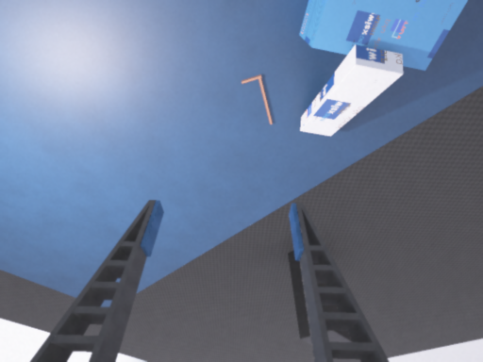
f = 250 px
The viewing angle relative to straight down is 39°.
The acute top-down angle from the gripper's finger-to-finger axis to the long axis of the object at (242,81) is 72°.
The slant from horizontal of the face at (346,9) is 0°.
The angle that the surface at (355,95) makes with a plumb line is 52°.
